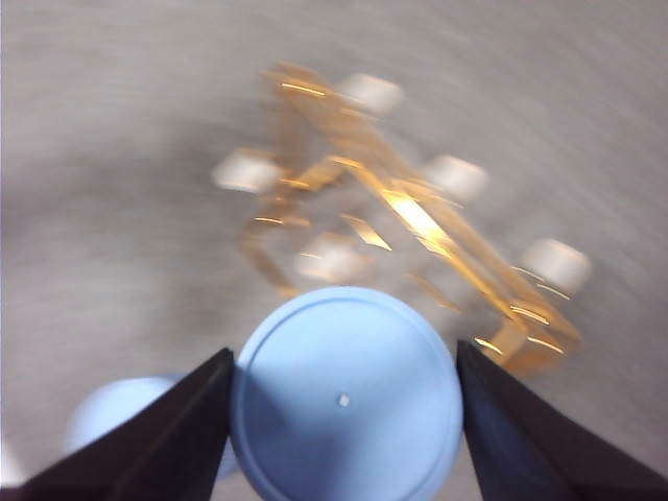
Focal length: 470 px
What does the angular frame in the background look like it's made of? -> It looks like shiny, gold-coloured metal.
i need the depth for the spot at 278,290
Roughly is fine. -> Approximately 410 mm
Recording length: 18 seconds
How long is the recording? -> 18 seconds
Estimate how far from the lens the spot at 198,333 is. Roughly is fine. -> Approximately 398 mm
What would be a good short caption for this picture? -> Gripper holding a round blue object
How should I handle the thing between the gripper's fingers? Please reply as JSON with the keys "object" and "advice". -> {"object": "round blue object", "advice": "Hold it gently by opposite sides and keep it steady while moving it."}
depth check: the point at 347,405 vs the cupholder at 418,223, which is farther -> The cupholder
